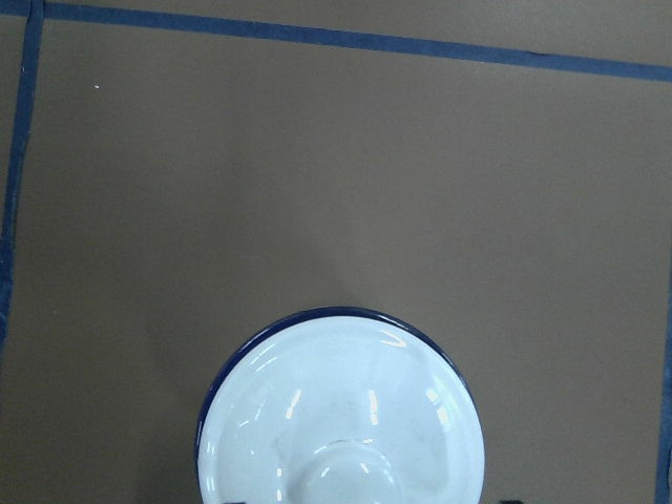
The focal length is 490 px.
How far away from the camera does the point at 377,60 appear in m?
0.295

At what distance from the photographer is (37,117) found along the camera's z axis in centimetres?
28.3

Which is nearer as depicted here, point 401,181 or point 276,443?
point 276,443

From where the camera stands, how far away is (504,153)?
297 mm

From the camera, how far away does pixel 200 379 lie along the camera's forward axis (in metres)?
0.283

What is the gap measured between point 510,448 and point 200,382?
0.188 m

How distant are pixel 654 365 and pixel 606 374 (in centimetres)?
3.1

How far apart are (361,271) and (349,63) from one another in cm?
12.5

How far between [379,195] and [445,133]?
0.055 m

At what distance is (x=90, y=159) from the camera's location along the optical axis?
0.284 metres

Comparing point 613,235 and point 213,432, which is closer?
point 213,432

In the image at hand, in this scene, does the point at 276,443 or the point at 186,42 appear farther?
the point at 186,42

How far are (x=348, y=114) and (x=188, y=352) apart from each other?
16.8 cm

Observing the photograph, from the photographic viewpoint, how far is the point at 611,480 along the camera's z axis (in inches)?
11.57

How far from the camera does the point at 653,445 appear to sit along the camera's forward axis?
296 mm

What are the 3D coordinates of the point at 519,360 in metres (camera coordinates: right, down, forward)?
(0.110, 0.064, 0.293)

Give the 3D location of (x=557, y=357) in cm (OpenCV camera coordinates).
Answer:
(13.3, 6.2, 29.5)

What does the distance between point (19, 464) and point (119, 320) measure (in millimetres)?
98

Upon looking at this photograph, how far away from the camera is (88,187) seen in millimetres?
283

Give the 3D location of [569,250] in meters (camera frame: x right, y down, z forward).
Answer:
(0.142, -0.003, 0.298)

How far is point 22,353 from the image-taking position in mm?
278
